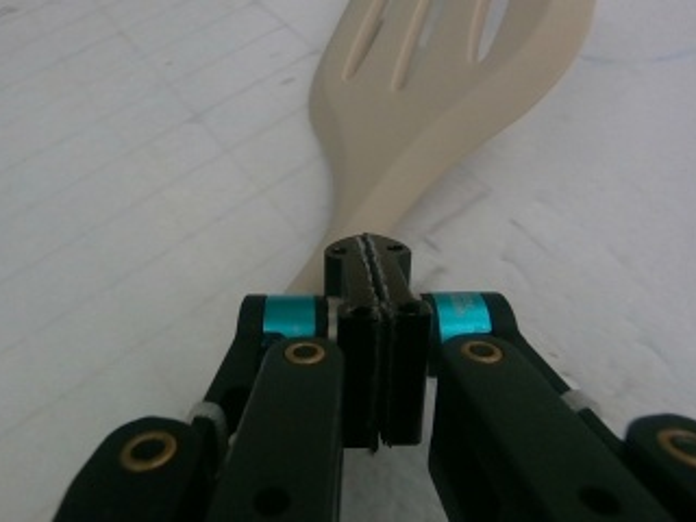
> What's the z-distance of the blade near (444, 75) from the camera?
102 mm
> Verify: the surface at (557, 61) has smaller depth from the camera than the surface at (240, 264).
Yes
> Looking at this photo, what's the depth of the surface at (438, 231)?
120 mm
